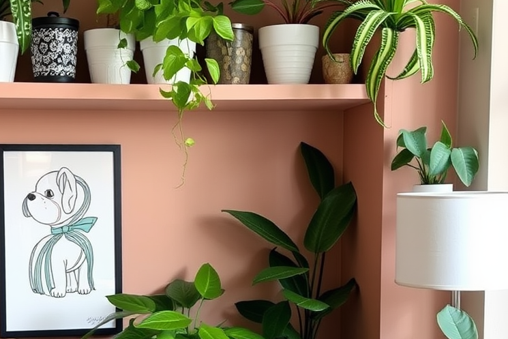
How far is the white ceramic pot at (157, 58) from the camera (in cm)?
284.2
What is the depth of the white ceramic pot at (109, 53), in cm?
283.6
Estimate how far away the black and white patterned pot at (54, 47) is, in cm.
281.4
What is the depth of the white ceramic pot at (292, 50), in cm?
292.2
